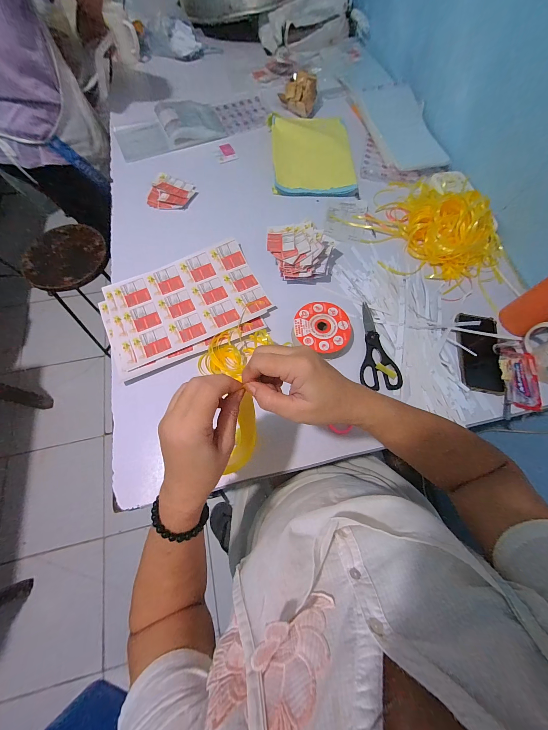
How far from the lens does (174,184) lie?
2.236 feet

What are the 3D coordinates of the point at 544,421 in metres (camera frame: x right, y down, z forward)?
(0.616, 0.130, 0.595)

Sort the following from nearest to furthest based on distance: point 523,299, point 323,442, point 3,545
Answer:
1. point 323,442
2. point 523,299
3. point 3,545

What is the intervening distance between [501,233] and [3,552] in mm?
1970

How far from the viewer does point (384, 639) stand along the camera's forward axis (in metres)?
0.189

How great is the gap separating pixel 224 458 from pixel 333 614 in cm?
15.9

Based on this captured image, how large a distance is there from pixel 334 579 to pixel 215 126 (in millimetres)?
1060

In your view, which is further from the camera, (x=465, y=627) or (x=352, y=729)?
(x=465, y=627)

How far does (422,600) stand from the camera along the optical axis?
20.7 centimetres

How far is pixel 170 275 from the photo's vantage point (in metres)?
0.583

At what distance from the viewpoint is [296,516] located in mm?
302

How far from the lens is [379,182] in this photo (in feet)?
2.271

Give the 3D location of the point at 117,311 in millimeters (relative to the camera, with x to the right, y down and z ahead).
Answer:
(-329, -112, 550)

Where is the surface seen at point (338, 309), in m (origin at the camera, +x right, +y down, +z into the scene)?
(0.127, -0.110, 0.514)

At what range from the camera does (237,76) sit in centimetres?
87.8

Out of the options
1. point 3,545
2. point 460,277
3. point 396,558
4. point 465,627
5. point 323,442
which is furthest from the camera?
point 3,545

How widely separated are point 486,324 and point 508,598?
0.509m

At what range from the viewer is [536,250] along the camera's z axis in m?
0.581

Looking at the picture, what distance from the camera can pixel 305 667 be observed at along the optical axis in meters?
0.188

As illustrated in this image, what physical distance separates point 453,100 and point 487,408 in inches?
31.34

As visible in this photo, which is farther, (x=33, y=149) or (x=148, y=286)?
(x=33, y=149)

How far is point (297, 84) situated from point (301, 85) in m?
0.011
